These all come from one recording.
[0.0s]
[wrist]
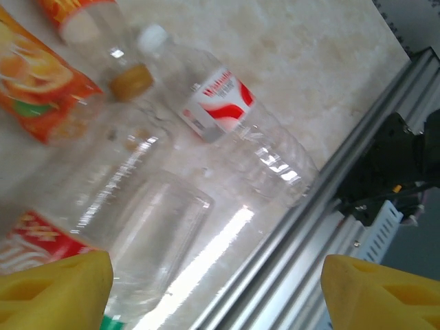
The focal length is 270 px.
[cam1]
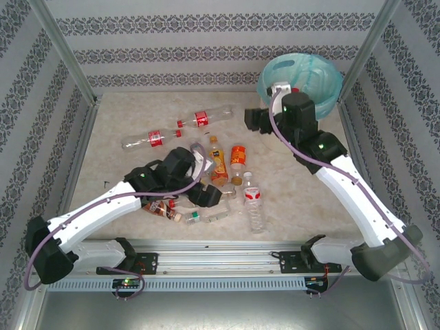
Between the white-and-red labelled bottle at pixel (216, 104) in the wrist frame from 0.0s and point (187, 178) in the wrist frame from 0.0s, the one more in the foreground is the white-and-red labelled bottle at pixel (216, 104) in the wrist frame from 0.0s.
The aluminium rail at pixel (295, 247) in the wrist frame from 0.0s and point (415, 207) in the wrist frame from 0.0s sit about 0.239 m from each other.
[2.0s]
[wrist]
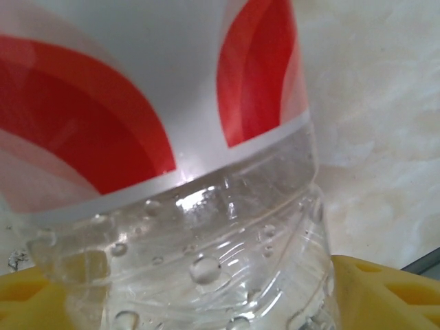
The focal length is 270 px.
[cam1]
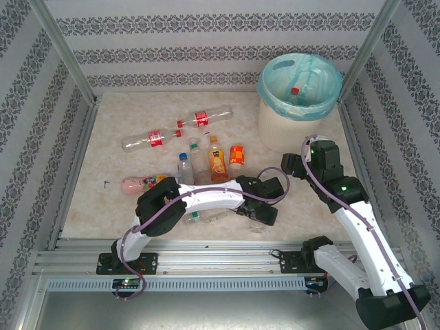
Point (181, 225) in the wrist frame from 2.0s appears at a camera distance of 0.104 m.
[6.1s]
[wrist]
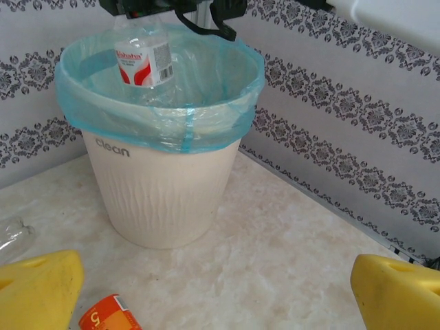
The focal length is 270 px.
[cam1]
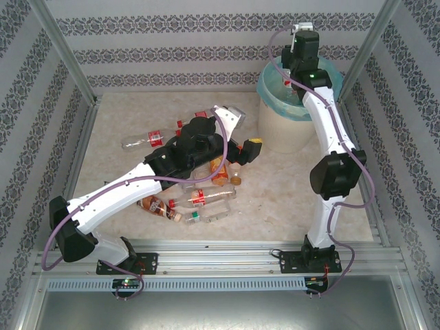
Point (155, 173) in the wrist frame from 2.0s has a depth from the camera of 0.102 m.
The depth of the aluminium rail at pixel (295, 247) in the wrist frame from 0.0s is 0.323 m.
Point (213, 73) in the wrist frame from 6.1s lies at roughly 0.469 m from the camera.
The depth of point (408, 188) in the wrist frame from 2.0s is 0.130 m.
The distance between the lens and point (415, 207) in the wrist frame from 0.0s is 0.418 m.
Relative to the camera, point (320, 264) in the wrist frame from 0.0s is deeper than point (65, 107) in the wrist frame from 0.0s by 0.139 m.
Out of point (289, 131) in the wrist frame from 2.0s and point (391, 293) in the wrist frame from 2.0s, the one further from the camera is point (289, 131) in the wrist frame from 2.0s.
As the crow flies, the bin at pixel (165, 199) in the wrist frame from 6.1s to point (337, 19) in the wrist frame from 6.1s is 0.456 m.
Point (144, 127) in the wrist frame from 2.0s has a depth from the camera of 0.097 m.
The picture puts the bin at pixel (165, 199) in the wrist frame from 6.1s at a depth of 0.376 m.
